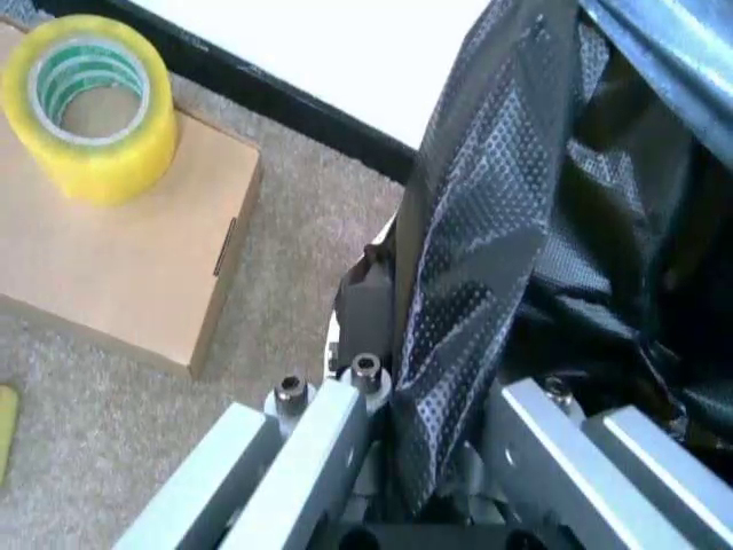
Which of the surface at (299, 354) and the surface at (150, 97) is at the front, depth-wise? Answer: the surface at (150, 97)
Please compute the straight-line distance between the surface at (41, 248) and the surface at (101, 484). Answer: 15.7 cm
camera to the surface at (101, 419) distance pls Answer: 32.7 cm
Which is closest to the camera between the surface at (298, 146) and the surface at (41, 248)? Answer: the surface at (41, 248)
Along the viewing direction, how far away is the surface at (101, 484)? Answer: 31.3 cm
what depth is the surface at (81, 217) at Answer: 32.4 cm
